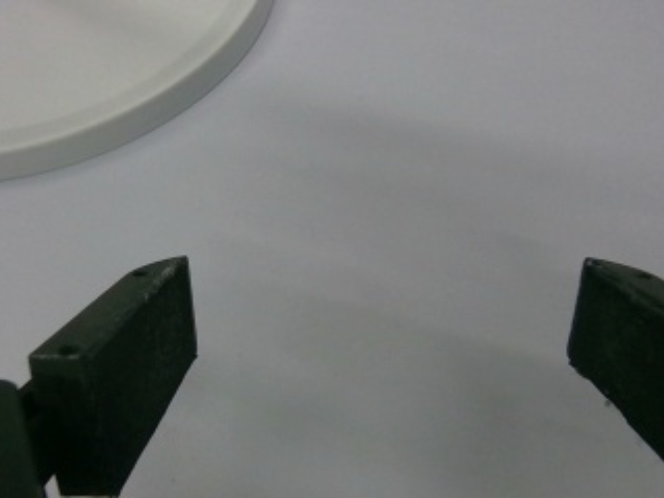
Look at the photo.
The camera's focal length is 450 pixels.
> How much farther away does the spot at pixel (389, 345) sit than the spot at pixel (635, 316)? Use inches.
About 1.8 inches.
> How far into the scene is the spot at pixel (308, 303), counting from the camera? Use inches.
About 4.9 inches.
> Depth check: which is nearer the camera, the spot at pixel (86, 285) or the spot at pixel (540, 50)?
The spot at pixel (86, 285).
